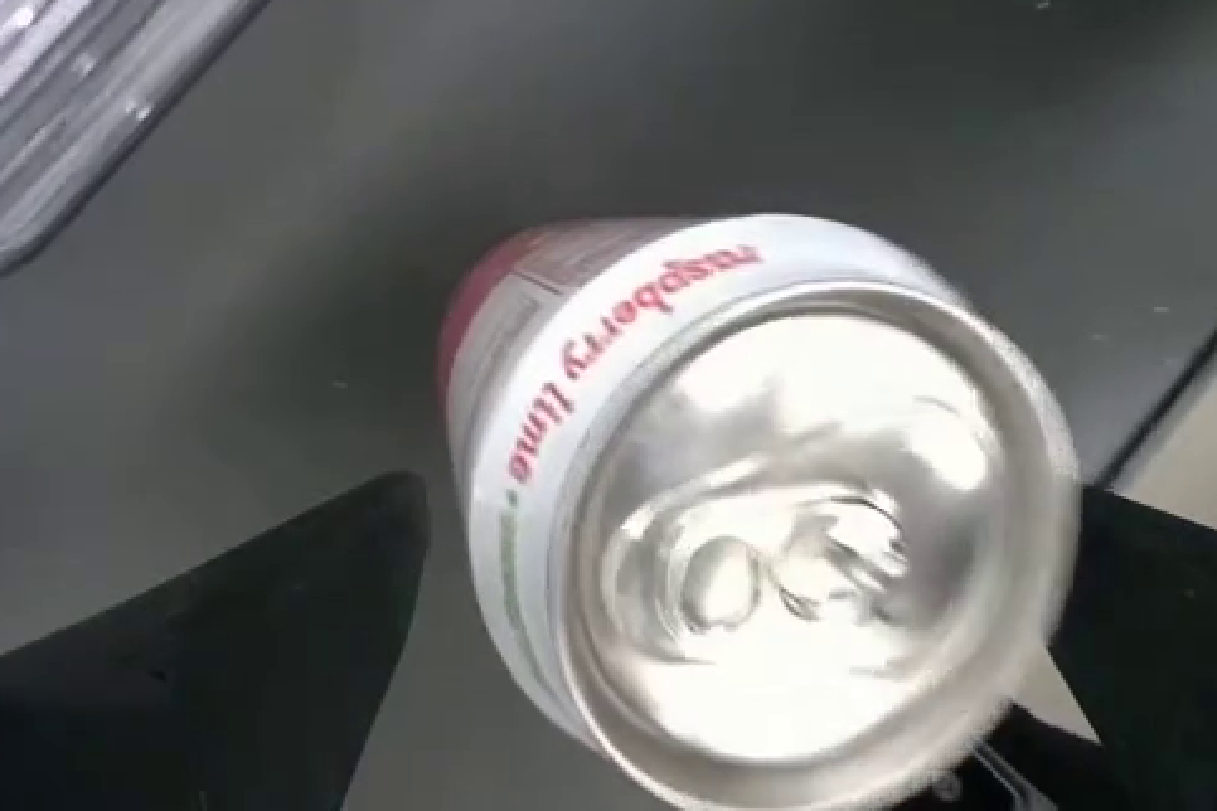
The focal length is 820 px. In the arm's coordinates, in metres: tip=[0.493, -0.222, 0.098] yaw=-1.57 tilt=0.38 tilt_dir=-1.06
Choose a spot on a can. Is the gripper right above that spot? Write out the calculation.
Can: pixel (762, 444)
Spot straight below the gripper: (712, 509)
Gap right in the image ~ -0.009 m (measured in the arm's xy plane; from this camera angle, the point appears right of the landing spot)
Gap up in the image ~ 0.017 m
Image right, in the arm's axes = (cos(yaw), sin(yaw)) = (cos(-1.57), sin(-1.57)) = (0.001, -1.000)
Image up, in the arm's axes = (-sin(yaw), cos(yaw)) = (1.000, 0.001)
Move = gap right * image right + gap up * image up = -0.009 * (0.001, -1.000) + 0.017 * (1.000, 0.001) = (0.017, 0.009) m
Goal = tip + move = (0.493, -0.222) + (0.017, 0.009) = (0.510, -0.213) m
Length of the move = sqrt(0.017**2 + 0.009**2) = 0.019 m
Lined up (within 0.02 m)? 0.019 < 0.02, so yes
